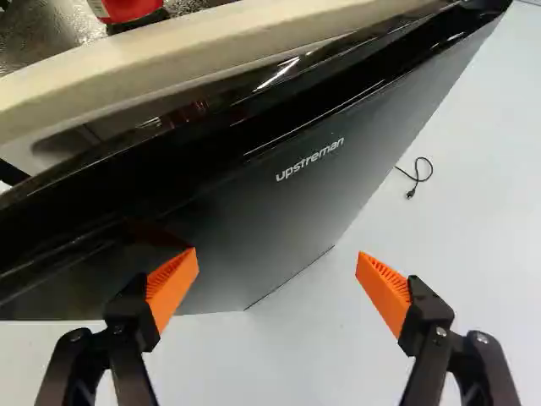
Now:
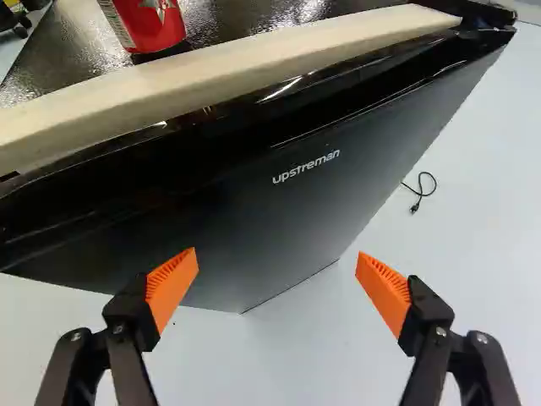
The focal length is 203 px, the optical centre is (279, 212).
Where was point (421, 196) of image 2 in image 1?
[417, 182]
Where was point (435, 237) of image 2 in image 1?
[431, 222]
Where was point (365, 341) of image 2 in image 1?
[365, 328]
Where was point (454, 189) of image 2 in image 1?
[448, 173]
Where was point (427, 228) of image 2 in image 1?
[423, 214]
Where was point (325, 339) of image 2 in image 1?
[325, 328]
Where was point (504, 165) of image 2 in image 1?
[497, 147]
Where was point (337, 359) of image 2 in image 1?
[339, 347]
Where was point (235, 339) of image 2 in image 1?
[236, 333]
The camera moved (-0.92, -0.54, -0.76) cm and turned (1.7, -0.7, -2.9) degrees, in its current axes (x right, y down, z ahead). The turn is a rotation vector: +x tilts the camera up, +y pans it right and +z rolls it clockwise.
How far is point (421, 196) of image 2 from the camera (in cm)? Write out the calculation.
In image 1: (417, 182)
Lens distortion: small
Corrected for the turn = (417, 182) rotated by (-1.7, 0.7, 2.9) degrees = (421, 195)
Parallax in y = 195 - 196 = -1 px, too small to triangulate
Depth by eye ≈ 103.7 cm
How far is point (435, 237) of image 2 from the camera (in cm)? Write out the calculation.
In image 1: (431, 222)
Lens distortion: small
Corrected for the turn = (431, 222) rotated by (-1.7, 0.7, 2.9) degrees = (434, 236)
Parallax in x = 434 - 435 = -1 px, too small to triangulate
Depth by eye ≈ 93.3 cm
